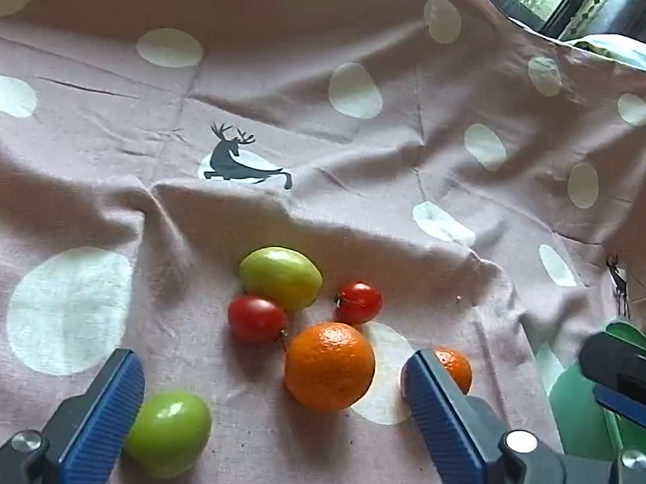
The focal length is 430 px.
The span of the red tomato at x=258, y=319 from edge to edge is 3 cm.
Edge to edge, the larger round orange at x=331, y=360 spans 4 cm.
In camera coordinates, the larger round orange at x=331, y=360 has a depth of 19 cm.
